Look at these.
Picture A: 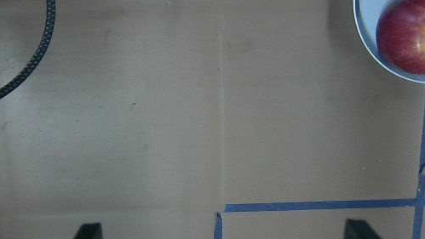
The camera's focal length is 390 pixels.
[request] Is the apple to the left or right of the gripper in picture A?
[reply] right
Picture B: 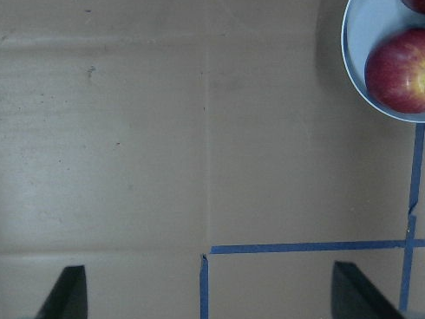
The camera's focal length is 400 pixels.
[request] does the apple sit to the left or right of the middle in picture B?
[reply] right
